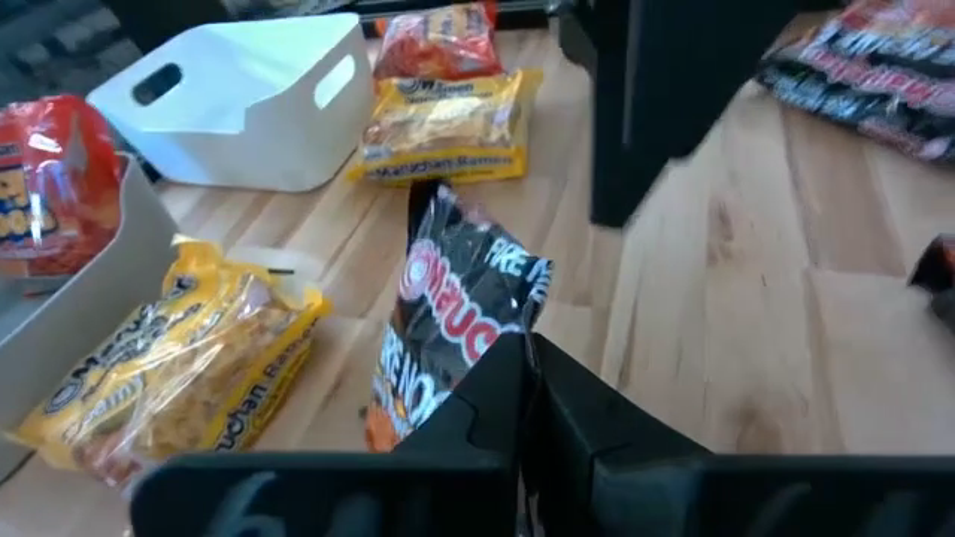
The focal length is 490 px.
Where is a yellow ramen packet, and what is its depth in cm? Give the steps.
Location: (445, 132)
Opposite edges: (365, 135), (527, 124)
Span in pixels = sqrt((527 - 365)**2 + (135 - 124)**2) = 162 px
Physical span ~ 11.8 cm
Depth = focal length * physical span / span in pixels = 490 * 11.8 / 162 = 35.7 cm
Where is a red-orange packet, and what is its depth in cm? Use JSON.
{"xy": [57, 154], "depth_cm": 27.0}
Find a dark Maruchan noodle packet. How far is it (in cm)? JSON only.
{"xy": [452, 293], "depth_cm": 13.9}
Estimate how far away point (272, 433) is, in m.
0.236
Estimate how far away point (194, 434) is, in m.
0.211
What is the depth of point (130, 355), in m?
0.237
